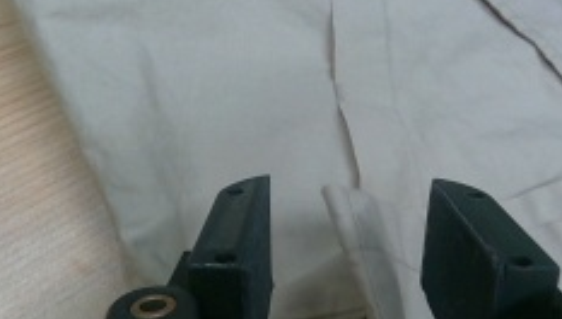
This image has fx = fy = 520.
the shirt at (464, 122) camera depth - 175 millimetres
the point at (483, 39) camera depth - 194 millimetres
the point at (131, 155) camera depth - 136 millimetres
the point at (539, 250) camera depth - 76 millimetres
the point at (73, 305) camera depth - 133 millimetres
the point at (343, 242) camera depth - 129 millimetres
